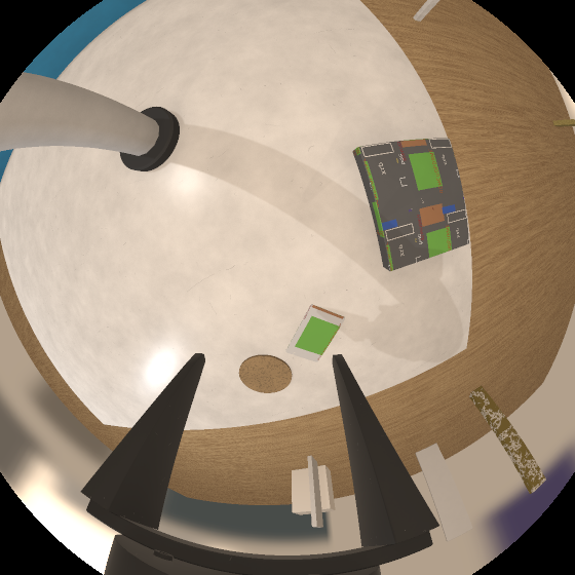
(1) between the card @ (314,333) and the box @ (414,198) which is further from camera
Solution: The card.
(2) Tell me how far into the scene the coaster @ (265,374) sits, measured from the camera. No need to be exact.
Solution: 315 millimetres.
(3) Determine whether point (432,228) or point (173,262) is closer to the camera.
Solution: Point (432,228).
